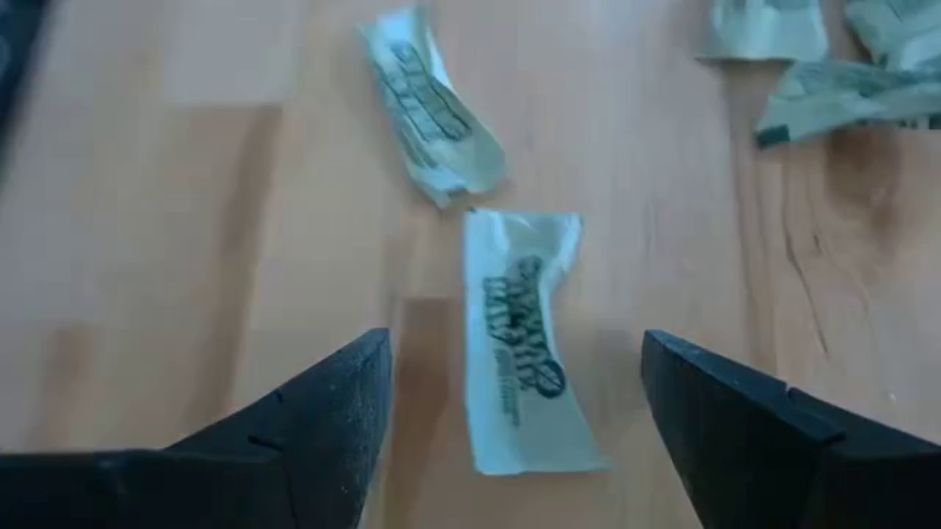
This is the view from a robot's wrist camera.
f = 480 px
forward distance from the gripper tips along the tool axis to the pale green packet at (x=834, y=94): 27 mm
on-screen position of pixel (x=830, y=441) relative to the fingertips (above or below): below
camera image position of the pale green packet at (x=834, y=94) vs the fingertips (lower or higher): higher
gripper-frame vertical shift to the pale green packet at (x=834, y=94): up 54 mm
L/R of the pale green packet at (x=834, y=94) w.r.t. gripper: right
